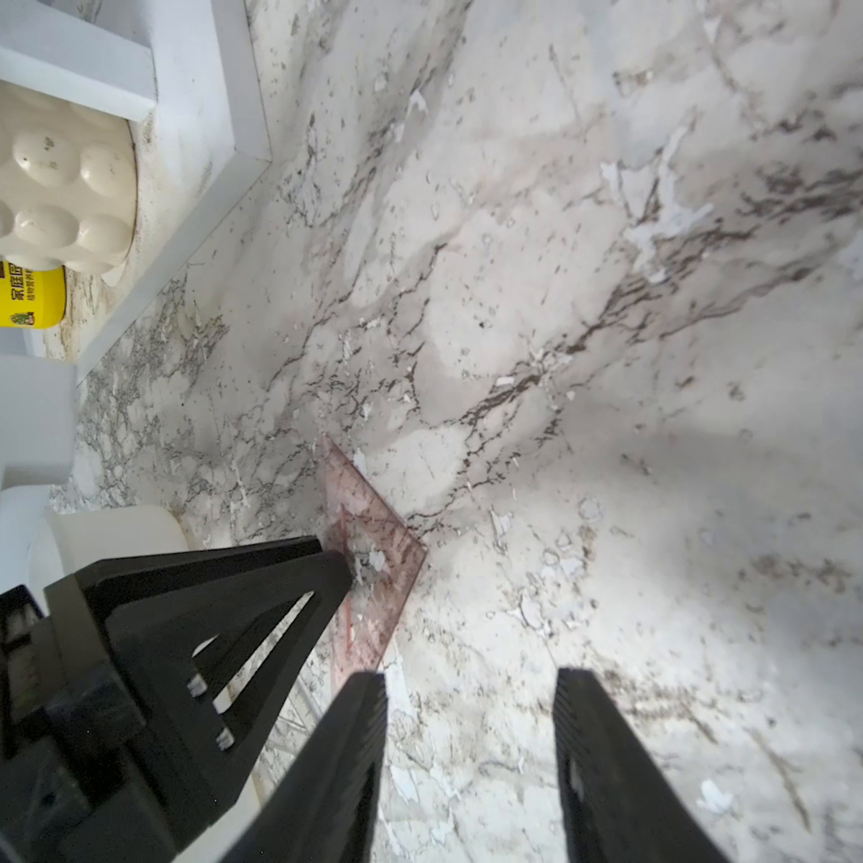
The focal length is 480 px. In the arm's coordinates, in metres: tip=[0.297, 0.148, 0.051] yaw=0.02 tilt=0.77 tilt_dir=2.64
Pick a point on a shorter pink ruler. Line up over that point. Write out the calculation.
Shorter pink ruler: pixel (355, 510)
Going straight down, the gripper lands at: (574, 614)
Error right in the image ≈ -0.095 m
Error up in the image ≈ 0.009 m
Image right, in the arm's axes = (cos(yaw), sin(yaw)) = (cos(0.02), sin(0.02)) = (1.000, 0.020)
Image up, in the arm's axes = (-sin(yaw), cos(yaw)) = (-0.020, 1.000)
Move = error right · image right + error up · image up = -0.095 · (1.000, 0.020) + 0.009 · (-0.020, 1.000) = (-0.095, 0.007) m
New position = tip + move = (0.297, 0.148) + (-0.095, 0.007) = (0.202, 0.155) m
Distance to move = √((-0.095)² + 0.007²) = 0.095 m
Lined up before moving (within 0.02 m)? 0.095 ≥ 0.02, so no
